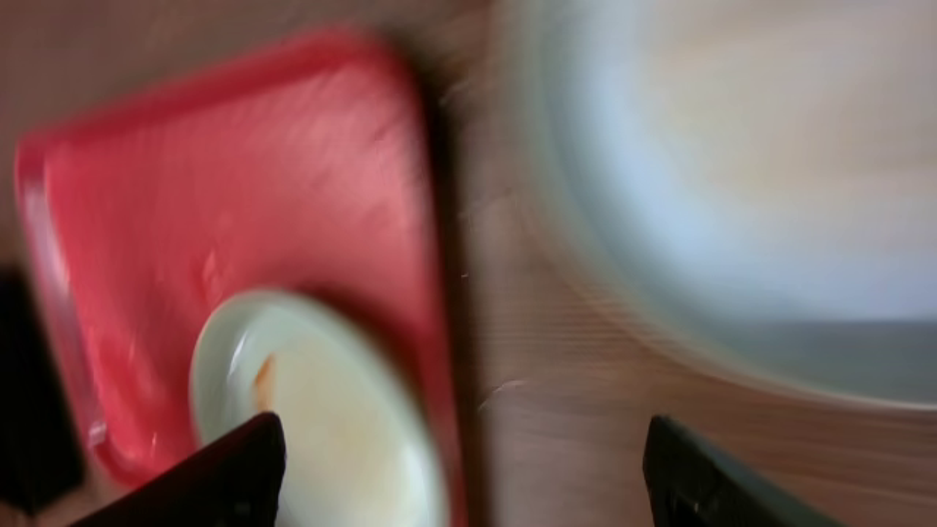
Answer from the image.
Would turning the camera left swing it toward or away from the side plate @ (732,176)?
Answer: away from
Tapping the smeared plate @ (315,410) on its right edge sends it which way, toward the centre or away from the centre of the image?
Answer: away from the centre
